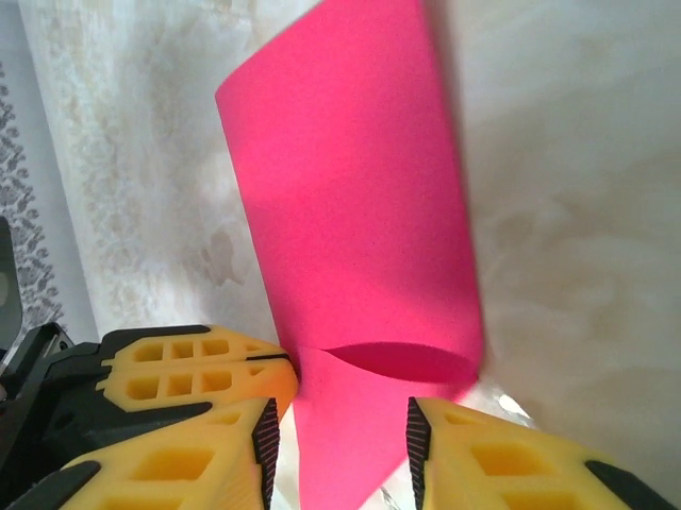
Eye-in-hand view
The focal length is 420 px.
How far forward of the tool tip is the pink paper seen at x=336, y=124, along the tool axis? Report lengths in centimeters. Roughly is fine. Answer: Approximately 5 cm
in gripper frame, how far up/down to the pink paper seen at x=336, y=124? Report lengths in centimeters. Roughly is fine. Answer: Up: 6 cm
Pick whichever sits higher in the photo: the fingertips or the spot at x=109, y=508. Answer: The fingertips
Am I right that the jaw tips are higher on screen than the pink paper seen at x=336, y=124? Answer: No
